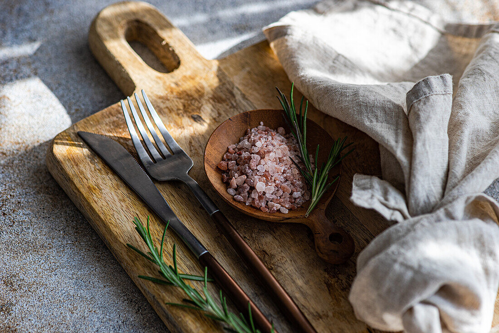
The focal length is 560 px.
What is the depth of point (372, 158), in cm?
38.2
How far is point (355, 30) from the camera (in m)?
0.46
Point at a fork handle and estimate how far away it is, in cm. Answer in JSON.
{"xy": [252, 260], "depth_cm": 32.7}
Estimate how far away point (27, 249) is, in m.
0.36
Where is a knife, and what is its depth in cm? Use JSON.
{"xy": [166, 215], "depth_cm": 34.7}
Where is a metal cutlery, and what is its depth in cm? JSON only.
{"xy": [180, 172], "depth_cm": 36.8}
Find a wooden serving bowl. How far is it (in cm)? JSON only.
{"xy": [316, 220], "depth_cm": 34.0}
